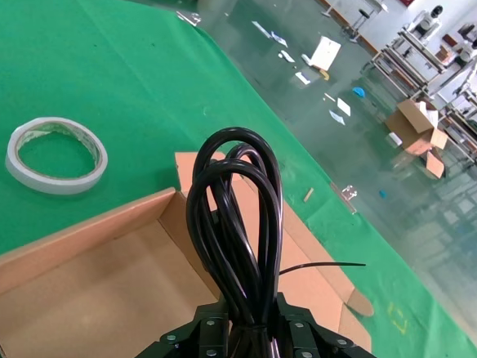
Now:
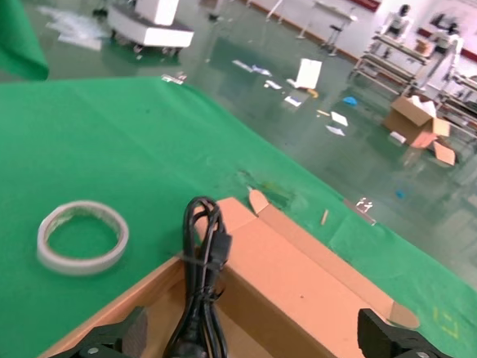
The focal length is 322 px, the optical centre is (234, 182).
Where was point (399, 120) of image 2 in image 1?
[401, 122]
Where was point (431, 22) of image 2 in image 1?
[459, 31]
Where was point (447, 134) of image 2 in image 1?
[442, 147]
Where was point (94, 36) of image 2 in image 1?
out of view
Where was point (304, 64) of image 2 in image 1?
[323, 43]
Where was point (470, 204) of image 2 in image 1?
[445, 219]
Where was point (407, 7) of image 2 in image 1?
[440, 9]
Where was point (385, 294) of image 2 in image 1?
[348, 280]
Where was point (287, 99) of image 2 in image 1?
[297, 74]
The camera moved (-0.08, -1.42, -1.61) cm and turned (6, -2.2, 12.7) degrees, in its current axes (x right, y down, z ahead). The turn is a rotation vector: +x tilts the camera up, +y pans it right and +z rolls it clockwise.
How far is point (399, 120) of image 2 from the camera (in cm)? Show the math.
In image 1: (401, 122)
Lens distortion: small
Corrected for the turn = (401, 122) rotated by (-6, 2.2, -12.7) degrees = (400, 119)
Parallax in x = 400 - 399 = 1 px, too small to triangulate
Depth by eye ~ 379.9 cm
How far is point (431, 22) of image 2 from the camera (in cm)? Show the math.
In image 1: (459, 31)
Lens distortion: small
Corrected for the turn = (459, 31) rotated by (-6, 2.2, -12.7) degrees = (431, 22)
Parallax in x = 431 - 431 = 0 px, too small to triangulate
Depth by eye ~ 599.1 cm
